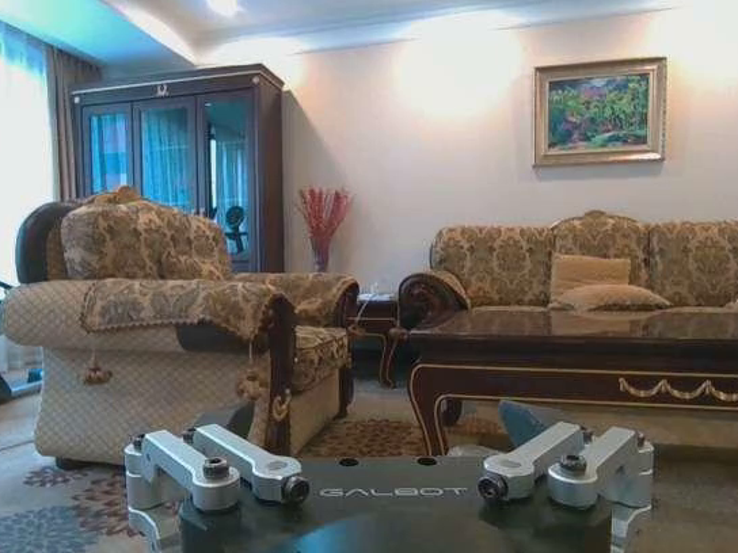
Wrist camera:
Is it point [575, 183] or point [672, 416] that's farther from the camera?
Point [575, 183]
From where the camera is, is point [270, 339] the more distant one compared to point [433, 289]?
No
Find the depth of point [624, 251].
3.20 metres
So how far away from us is point [478, 405] in this picture?
2.55 metres
